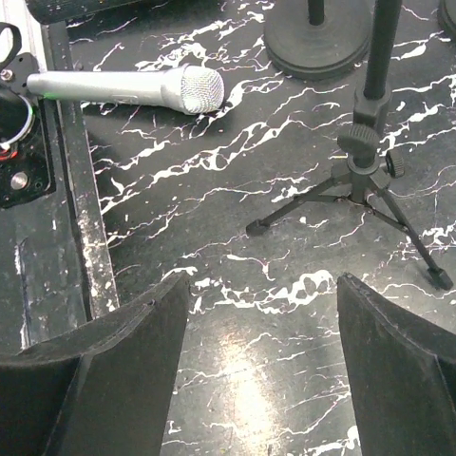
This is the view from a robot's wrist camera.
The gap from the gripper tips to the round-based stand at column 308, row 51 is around 0.310 m.
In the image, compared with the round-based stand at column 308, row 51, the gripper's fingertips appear lower.
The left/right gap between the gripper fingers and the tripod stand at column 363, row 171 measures 0.071 m to the right.
